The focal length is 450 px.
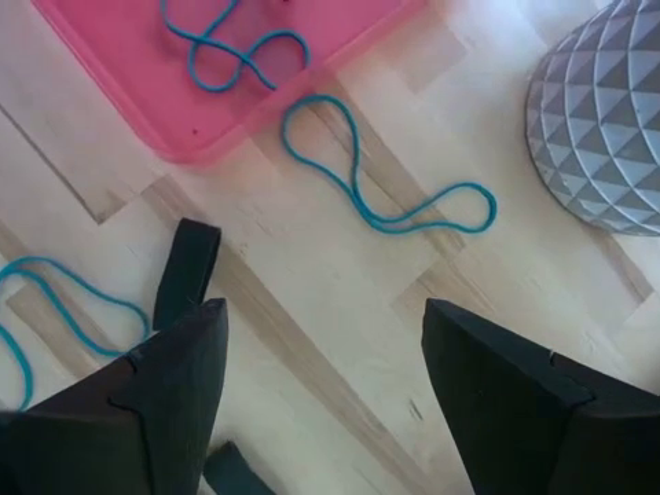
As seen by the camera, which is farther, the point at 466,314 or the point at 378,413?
the point at 378,413

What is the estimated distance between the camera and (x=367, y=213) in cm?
24.8

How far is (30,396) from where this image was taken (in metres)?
0.204

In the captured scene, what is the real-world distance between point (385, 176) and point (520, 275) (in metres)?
0.097

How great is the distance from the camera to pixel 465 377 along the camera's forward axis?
0.289 ft

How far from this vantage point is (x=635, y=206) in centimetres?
22.7

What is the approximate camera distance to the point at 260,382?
0.230 metres

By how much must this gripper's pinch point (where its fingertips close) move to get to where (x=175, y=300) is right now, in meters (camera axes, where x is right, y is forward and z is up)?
(-0.074, 0.096, -0.007)

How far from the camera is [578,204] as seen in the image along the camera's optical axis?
0.256 m

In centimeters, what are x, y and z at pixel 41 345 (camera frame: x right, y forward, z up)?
(-14.1, 20.7, -4.8)

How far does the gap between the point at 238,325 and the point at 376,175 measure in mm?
110

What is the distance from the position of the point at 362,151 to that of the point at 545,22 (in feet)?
0.466

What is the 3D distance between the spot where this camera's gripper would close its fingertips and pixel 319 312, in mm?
131

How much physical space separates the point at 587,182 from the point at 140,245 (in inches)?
9.03

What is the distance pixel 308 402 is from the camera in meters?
0.235

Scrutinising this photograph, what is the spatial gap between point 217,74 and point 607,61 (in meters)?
0.185

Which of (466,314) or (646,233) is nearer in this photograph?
(466,314)

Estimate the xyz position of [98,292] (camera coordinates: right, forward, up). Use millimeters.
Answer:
(-116, 213, -22)

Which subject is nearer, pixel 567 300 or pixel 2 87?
pixel 2 87

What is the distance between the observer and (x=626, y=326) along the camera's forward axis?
27.9 centimetres

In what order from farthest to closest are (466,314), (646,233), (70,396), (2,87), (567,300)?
(567,300)
(646,233)
(2,87)
(466,314)
(70,396)

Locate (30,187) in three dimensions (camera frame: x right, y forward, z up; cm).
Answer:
(-14.9, 20.9, 3.0)

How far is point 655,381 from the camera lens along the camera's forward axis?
281 mm

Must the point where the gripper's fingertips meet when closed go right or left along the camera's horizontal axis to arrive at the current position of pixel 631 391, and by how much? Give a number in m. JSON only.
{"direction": "right", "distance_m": 0.042}

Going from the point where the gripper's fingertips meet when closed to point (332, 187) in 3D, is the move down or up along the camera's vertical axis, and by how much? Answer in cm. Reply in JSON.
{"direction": "up", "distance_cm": 5.1}

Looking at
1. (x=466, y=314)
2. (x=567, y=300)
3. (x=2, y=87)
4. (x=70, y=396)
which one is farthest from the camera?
(x=567, y=300)
